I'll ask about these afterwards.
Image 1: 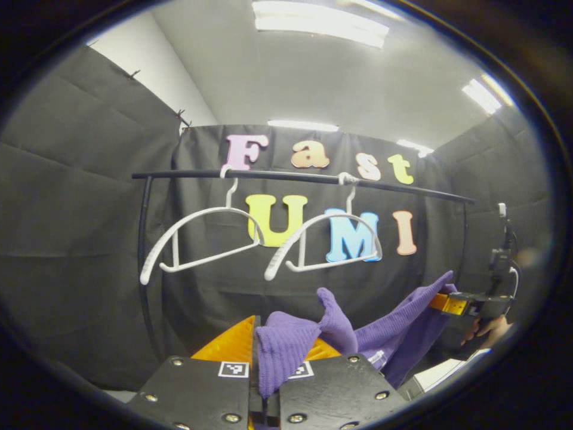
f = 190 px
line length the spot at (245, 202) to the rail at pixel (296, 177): 68cm.
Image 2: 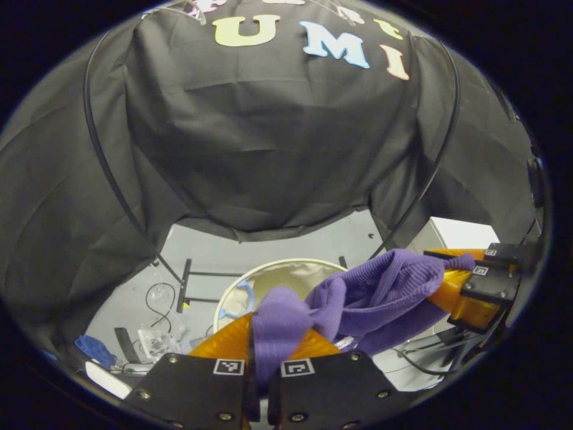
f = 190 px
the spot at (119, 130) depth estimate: 60cm.
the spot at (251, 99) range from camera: 54cm.
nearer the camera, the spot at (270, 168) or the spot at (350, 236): The spot at (270, 168).
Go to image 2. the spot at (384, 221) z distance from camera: 109cm.
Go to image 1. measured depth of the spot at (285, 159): 115cm.
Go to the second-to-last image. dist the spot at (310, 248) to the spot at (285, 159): 63cm.
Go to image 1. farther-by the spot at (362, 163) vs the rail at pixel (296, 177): 76cm.
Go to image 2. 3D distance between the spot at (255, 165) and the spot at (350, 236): 73cm.
